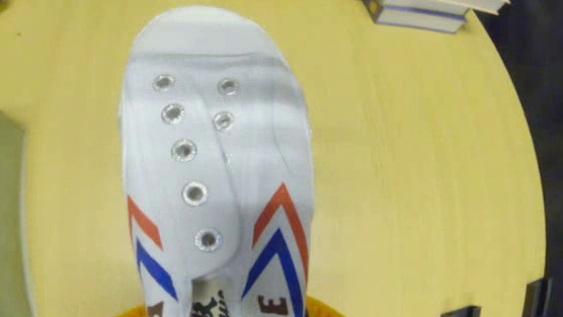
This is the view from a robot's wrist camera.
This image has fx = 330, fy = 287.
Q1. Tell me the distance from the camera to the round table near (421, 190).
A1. approx. 6.4 inches

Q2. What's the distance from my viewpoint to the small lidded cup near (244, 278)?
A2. not found

